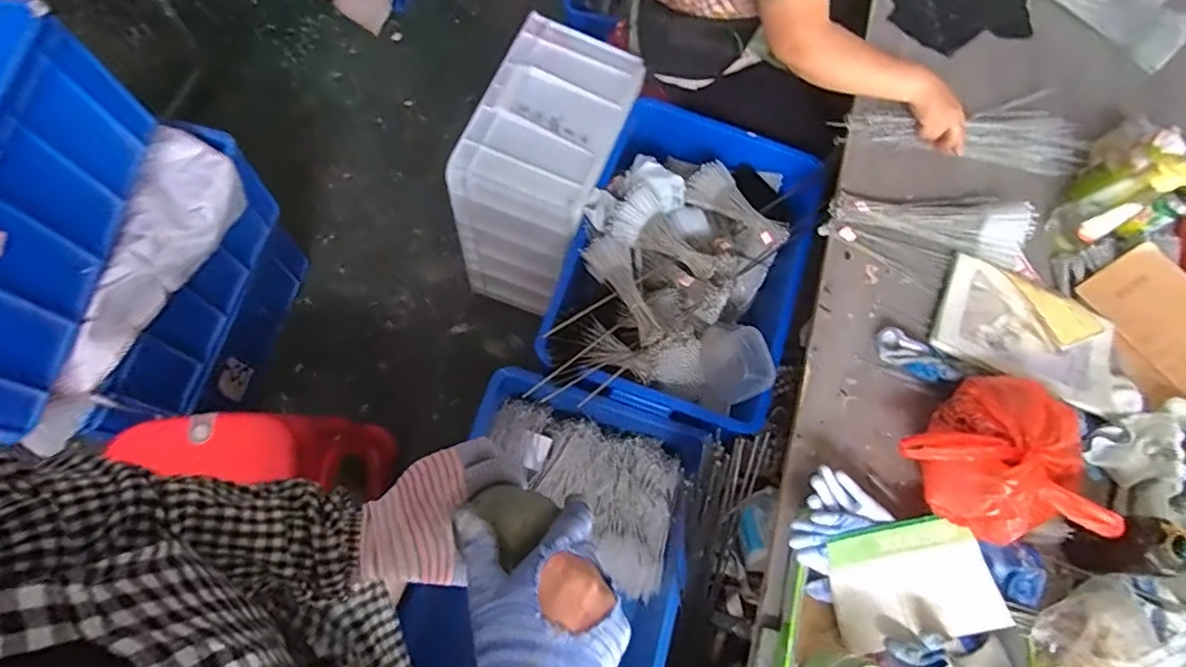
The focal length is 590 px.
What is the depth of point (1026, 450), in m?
0.721
